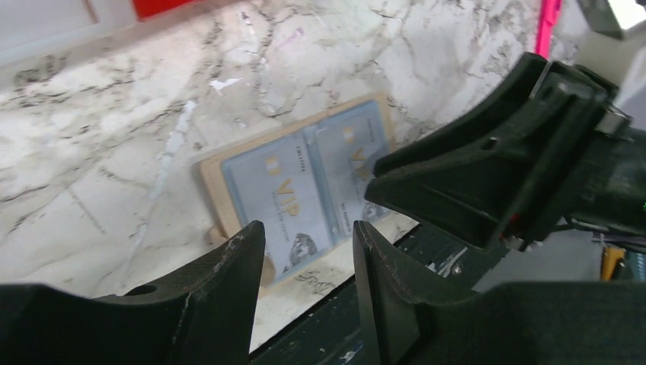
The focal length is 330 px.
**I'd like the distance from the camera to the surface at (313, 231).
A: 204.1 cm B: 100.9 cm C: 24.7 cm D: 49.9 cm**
C

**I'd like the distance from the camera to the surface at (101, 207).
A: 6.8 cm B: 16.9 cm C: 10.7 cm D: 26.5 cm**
B

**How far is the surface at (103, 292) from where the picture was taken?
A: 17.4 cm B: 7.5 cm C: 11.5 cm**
A

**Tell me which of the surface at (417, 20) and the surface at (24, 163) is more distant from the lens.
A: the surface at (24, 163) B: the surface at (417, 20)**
B

